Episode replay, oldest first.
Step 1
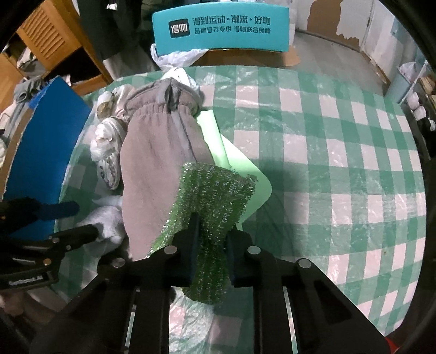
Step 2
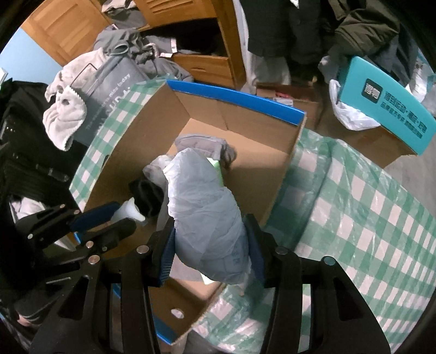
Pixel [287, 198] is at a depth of 0.234m.
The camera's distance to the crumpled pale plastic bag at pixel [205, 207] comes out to 0.091m.
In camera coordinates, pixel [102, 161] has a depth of 0.396m.
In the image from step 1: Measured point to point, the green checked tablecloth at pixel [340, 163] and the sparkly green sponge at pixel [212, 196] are 0.168m apart.
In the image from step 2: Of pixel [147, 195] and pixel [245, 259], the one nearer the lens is pixel [245, 259].
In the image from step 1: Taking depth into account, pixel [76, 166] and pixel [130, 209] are 0.150m apart.
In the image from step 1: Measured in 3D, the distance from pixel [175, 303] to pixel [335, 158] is 0.246m.
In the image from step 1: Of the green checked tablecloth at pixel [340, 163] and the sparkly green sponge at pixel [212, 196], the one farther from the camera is the green checked tablecloth.
